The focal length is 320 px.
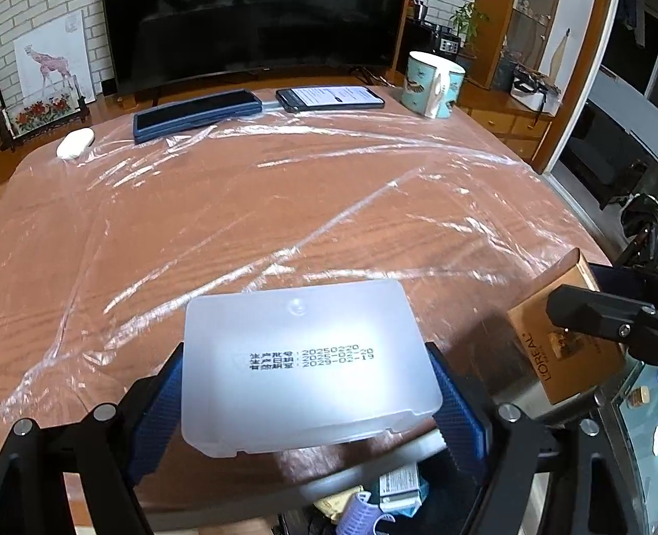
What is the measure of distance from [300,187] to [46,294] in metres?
0.23

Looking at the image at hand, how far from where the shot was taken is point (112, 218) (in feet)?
0.74

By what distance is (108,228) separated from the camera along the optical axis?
0.719 feet

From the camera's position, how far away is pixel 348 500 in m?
0.34

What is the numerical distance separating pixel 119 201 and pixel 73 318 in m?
0.12

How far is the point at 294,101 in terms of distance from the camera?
0.37 metres

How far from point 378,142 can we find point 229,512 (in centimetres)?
36.0

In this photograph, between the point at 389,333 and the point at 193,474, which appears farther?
the point at 193,474

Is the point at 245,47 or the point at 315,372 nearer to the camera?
the point at 315,372

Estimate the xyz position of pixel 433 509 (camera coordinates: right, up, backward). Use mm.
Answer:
(144, -314, -309)

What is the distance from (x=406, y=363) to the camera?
0.10 metres

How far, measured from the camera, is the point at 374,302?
11.1cm

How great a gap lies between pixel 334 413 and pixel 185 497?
0.11 m

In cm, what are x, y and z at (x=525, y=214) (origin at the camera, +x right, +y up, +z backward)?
(21.9, 5.8, -30.0)

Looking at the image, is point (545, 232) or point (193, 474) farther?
point (545, 232)

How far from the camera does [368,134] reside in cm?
34.8

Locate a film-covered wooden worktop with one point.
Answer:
[257, 220]

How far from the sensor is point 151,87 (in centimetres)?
96.3

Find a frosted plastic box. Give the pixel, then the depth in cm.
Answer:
[308, 365], 9.4 cm
